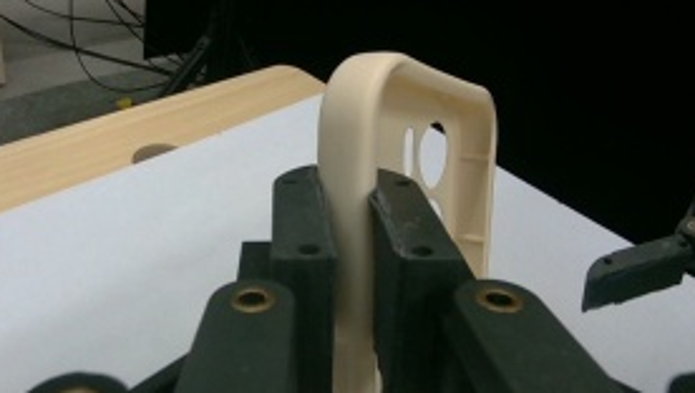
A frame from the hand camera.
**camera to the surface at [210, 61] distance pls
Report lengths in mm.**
It's about 1483 millimetres away.

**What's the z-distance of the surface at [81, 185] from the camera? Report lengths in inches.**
Close to 15.1 inches.

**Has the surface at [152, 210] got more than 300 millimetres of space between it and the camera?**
yep

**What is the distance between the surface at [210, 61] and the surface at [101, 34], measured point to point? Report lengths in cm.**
Looks like 70.4 centimetres.

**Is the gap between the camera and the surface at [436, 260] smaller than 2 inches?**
nope

